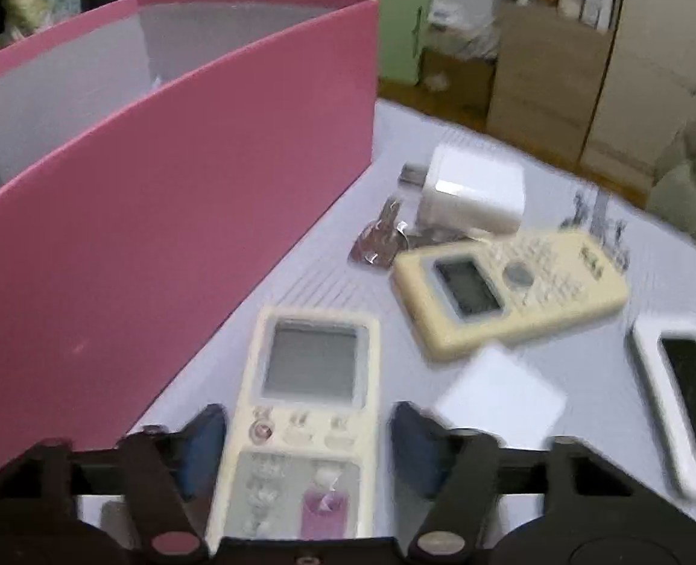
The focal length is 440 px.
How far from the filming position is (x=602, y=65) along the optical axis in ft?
4.601

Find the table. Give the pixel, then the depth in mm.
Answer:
[600,427], 161 mm

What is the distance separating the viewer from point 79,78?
0.252 m

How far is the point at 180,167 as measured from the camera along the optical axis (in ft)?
0.416

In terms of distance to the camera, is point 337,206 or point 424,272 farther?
point 337,206

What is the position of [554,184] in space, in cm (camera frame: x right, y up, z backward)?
(14.4, 6.9, -28.4)

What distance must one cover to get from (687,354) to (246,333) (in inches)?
8.36

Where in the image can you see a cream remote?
[306, 413]

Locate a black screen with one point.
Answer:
(690, 407)

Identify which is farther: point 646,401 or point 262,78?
point 646,401

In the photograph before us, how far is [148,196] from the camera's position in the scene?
0.392 ft

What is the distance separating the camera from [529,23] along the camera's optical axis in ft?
4.816

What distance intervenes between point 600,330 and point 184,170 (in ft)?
0.642

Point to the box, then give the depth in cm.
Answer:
(146, 233), 12.5 cm

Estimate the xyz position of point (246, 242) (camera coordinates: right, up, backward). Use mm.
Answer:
(-41, 16, -179)

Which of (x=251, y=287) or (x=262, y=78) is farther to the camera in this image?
(x=251, y=287)

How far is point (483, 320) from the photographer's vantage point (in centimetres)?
18.0

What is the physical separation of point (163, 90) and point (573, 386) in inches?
7.43

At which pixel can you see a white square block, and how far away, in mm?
(500, 399), 146 mm

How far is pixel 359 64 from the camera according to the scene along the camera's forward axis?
0.207 metres

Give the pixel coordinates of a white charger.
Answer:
[472,190]

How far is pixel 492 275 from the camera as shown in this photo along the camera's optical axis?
19.7 centimetres

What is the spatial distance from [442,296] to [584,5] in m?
1.851
